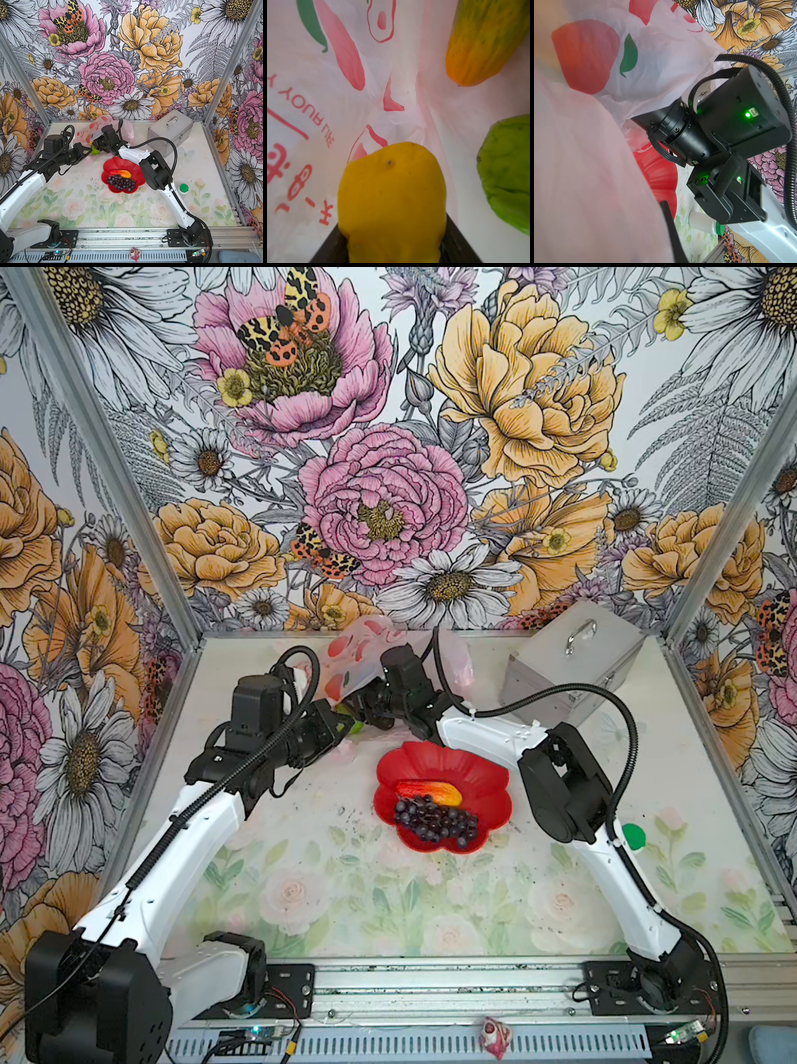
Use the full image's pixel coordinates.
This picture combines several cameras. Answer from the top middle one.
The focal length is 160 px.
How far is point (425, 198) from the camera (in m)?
0.076
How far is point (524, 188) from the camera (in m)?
0.077
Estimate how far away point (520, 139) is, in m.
0.081
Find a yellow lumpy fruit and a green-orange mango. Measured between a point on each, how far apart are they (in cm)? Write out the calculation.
Yellow lumpy fruit: at (391, 187), depth ≈ 7.6 cm
Green-orange mango: at (492, 32), depth ≈ 8.7 cm
Offset in the image plane ≈ 9.3 cm
Depth offset = 8.7 - 7.6 = 1.1 cm
Distance = √(offset in the image plane² + depth offset²) = √(9.3² + 1.1²) = 9.4 cm
